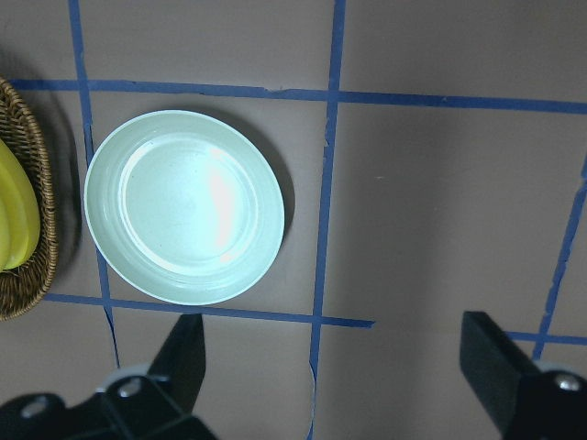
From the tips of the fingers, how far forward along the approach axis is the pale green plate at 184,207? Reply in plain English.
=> The approach-axis offset between the TCP and the pale green plate at 184,207 is 10.9 inches.
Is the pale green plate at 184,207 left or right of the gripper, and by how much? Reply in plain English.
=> The TCP must translate sideways to align with the pale green plate at 184,207, by 5.3 inches left.
